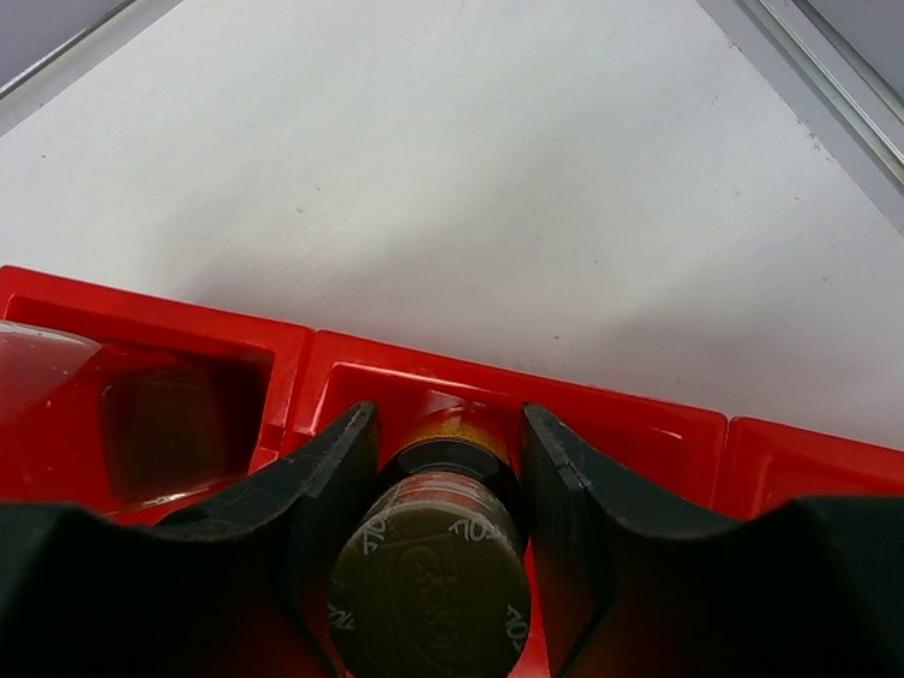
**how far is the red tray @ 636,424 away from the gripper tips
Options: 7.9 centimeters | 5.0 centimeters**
5.0 centimeters

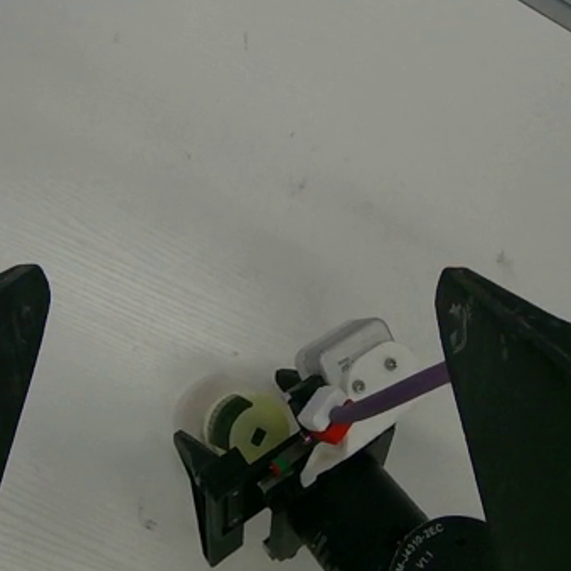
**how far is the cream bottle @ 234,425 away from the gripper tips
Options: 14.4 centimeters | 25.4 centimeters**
25.4 centimeters

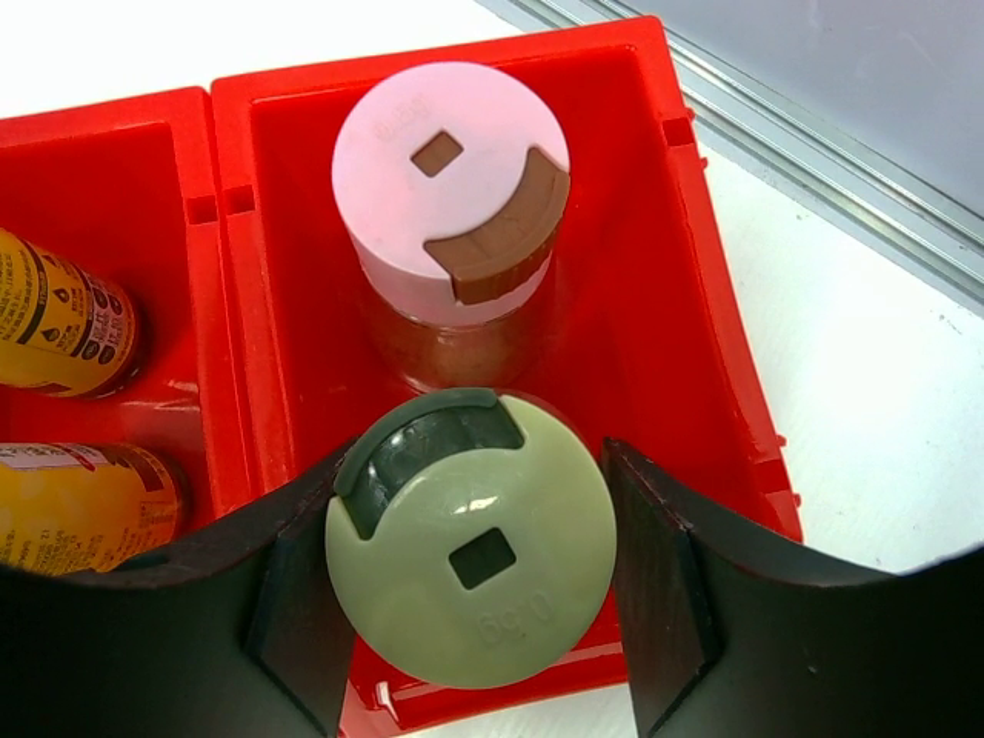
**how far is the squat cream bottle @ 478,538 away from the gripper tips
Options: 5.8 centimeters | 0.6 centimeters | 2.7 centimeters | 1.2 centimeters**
5.8 centimeters

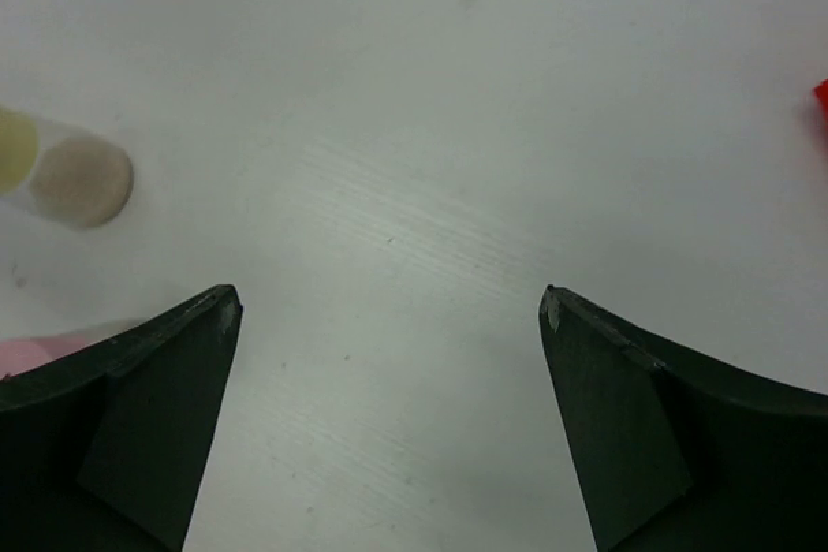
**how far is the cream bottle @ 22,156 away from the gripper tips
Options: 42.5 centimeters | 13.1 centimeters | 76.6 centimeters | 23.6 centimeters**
23.6 centimeters

